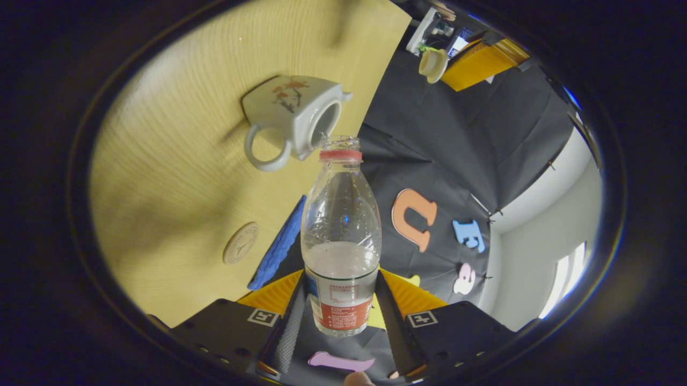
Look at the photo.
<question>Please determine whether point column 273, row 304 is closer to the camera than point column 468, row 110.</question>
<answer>Yes.</answer>
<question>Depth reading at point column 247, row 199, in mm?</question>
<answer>About 167 millimeters.</answer>
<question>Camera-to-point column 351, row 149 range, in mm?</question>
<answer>About 106 millimeters.</answer>
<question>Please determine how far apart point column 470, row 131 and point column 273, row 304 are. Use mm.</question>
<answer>About 1170 millimeters.</answer>
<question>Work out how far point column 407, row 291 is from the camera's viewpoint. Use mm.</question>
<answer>About 93 millimeters.</answer>
